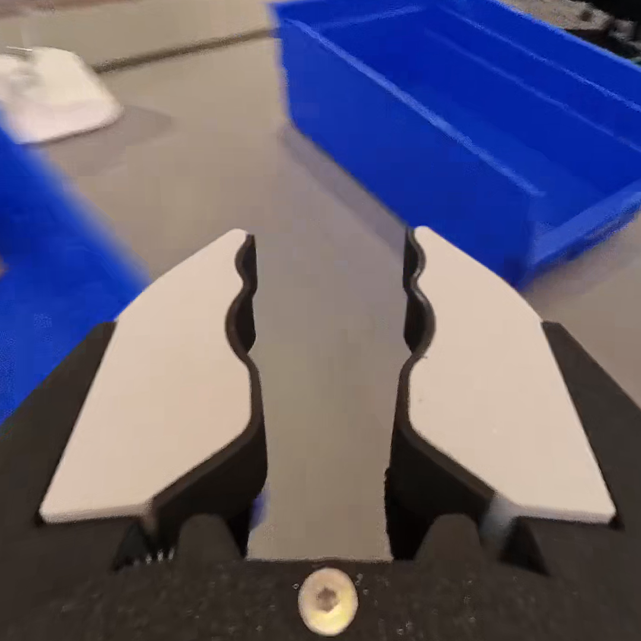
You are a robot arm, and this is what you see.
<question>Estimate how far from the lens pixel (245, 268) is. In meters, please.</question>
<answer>0.112</answer>
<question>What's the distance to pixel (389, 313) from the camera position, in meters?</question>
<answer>0.323</answer>
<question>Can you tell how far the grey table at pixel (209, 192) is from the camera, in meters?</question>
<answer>0.381</answer>
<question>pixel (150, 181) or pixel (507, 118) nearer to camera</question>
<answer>pixel (150, 181)</answer>
